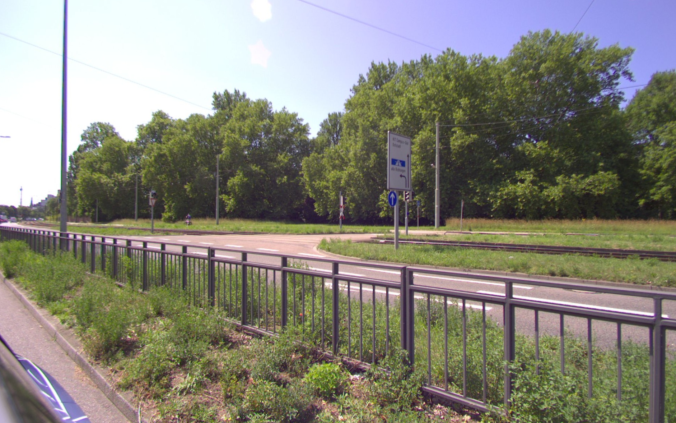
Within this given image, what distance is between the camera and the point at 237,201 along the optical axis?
62372mm

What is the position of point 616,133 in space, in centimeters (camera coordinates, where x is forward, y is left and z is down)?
(3929, -3033, -831)

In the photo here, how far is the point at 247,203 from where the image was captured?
212 feet

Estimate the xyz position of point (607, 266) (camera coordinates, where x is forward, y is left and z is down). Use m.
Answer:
(9.34, -6.97, 1.38)

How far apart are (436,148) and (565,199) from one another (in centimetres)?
1413

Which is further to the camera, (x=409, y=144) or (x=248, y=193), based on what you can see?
(x=248, y=193)

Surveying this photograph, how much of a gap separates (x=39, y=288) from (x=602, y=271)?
11.6 metres

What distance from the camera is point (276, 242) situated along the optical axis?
2202 centimetres

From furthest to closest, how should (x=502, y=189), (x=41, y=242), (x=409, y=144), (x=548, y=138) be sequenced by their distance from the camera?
(x=548, y=138), (x=502, y=189), (x=409, y=144), (x=41, y=242)

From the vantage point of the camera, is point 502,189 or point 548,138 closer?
point 502,189

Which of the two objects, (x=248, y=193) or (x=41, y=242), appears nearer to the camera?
(x=41, y=242)

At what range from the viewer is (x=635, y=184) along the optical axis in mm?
39686

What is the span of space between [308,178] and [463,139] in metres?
22.9

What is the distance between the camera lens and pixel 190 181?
7822cm

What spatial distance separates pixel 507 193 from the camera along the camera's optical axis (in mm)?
37383

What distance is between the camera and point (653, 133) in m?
56.3

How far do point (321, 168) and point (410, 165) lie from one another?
41.2 m

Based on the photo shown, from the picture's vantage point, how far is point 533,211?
37586mm

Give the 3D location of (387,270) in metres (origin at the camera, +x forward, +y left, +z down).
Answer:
(11.08, -1.51, 1.76)

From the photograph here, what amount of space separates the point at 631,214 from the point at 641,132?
24.6 metres

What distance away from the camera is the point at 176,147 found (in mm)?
64728

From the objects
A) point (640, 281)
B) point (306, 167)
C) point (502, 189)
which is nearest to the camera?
point (640, 281)

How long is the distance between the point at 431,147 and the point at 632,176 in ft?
72.5
